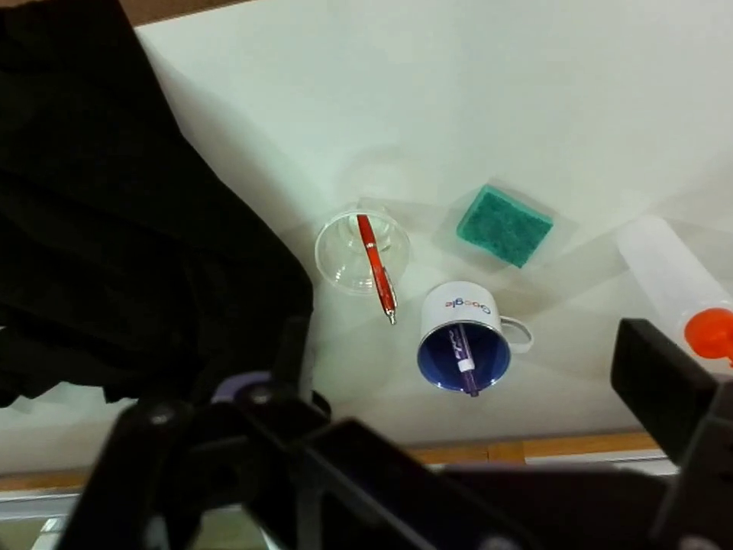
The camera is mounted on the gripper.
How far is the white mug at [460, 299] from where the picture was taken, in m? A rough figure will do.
About 0.60 meters.

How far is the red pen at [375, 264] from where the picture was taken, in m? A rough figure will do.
About 0.55 meters.

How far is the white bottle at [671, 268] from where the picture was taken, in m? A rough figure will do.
About 0.52 meters.

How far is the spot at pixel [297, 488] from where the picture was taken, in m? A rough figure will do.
About 0.10 meters.

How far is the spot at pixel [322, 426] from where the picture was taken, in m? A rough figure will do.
About 0.10 meters.

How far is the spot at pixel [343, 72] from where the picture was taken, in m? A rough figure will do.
About 0.53 meters.

